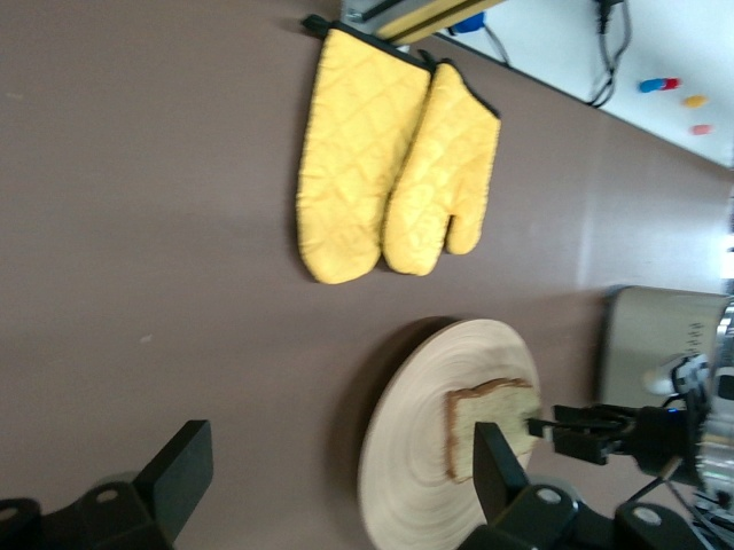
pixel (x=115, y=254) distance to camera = 0.32 m
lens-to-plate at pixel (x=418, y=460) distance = 0.53 m
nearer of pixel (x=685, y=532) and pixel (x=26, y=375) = Pixel (x=685, y=532)
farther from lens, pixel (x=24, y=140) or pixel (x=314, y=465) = Pixel (x=314, y=465)
